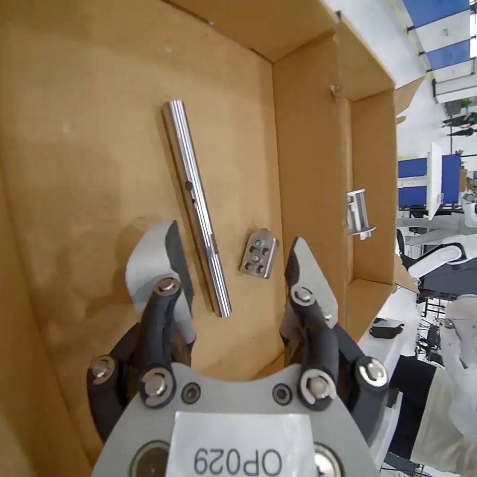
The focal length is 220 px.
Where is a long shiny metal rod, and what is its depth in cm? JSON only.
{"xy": [174, 111], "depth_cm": 13.2}
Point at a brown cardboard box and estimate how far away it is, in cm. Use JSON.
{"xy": [66, 173], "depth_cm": 10.3}
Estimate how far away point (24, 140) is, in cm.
9.1
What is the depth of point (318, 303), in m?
0.088
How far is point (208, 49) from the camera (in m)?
0.151
